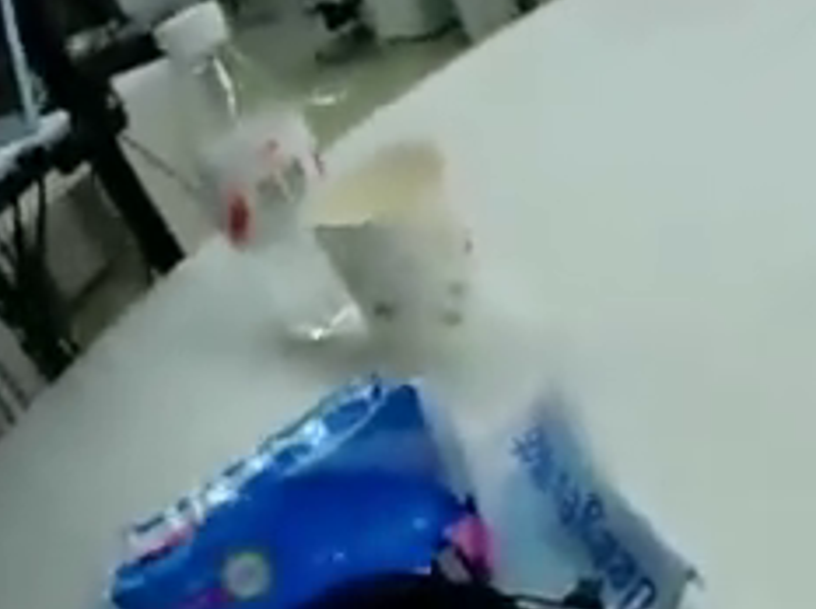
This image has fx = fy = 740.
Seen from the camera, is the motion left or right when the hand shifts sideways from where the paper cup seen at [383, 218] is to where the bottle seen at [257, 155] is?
left

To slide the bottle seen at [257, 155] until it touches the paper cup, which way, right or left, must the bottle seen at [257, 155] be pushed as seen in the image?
right

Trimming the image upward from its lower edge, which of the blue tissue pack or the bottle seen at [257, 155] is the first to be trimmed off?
the blue tissue pack

